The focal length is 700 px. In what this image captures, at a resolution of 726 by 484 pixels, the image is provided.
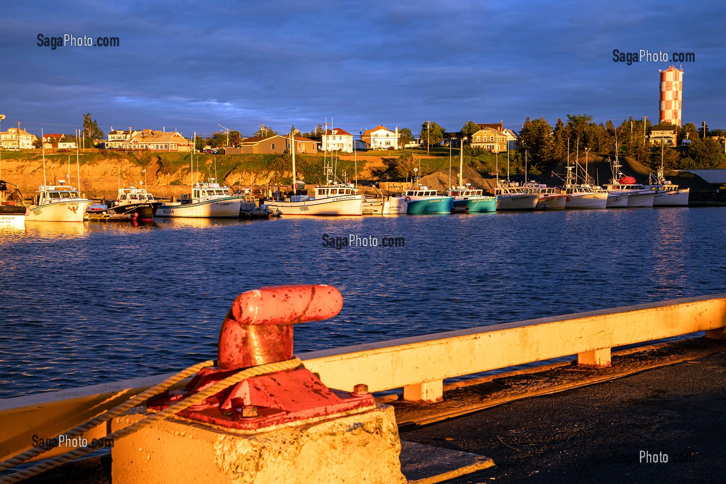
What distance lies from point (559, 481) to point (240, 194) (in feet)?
249

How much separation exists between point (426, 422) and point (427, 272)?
24.2 m

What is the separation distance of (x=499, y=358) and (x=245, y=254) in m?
32.7

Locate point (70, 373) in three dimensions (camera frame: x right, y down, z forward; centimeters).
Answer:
(-539, 242, 1283)

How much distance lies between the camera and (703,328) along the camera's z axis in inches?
367

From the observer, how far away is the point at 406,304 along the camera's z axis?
68.8ft

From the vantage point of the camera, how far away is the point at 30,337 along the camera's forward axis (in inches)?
640

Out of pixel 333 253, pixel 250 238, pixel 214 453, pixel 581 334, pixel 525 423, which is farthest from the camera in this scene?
pixel 250 238

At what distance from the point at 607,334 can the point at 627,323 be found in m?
0.32

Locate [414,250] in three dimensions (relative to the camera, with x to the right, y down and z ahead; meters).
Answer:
(3.08, 0.50, 41.94)

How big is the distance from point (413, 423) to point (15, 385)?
8.54 meters

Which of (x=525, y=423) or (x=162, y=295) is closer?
(x=525, y=423)

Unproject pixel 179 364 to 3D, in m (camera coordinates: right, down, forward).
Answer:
(-3.47, 2.32, 13.17)

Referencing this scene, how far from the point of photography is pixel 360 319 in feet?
60.1

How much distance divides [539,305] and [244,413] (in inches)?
714

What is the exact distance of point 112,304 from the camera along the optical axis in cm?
2139

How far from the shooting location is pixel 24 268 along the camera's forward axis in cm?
3133

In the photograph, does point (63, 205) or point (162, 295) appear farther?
point (63, 205)

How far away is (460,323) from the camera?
17562 millimetres

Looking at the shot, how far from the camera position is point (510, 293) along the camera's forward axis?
2359cm

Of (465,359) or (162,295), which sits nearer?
(465,359)

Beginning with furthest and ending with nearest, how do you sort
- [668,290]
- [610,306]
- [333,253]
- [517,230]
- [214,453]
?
1. [517,230]
2. [333,253]
3. [668,290]
4. [610,306]
5. [214,453]

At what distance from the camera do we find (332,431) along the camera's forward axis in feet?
12.4
